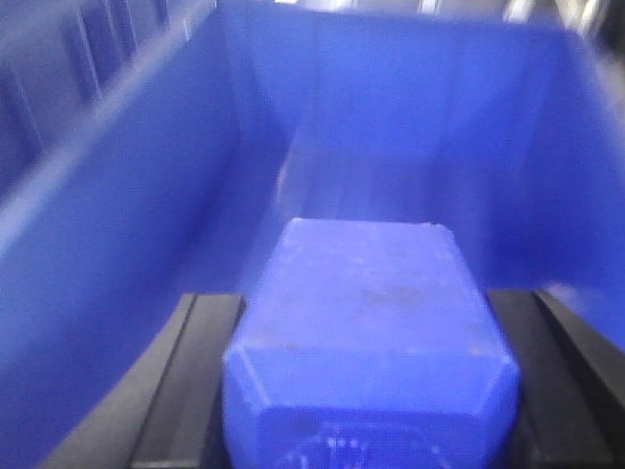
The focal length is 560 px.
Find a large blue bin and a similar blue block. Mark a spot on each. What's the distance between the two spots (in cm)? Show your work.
Large blue bin: at (271, 115), depth ≈ 58.6 cm
Similar blue block: at (368, 358), depth ≈ 7.6 cm
Gap in the image plane ≈ 13.1 cm
Depth gap = 58.6 − 7.6 = 51.0 cm
Straight-line distance = √(gap in the image plane² + depth gap²) = √(13.1² + 51.0²) = 52.7 cm
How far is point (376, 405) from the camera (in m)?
0.071
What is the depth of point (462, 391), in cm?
7.4
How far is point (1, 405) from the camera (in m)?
0.279
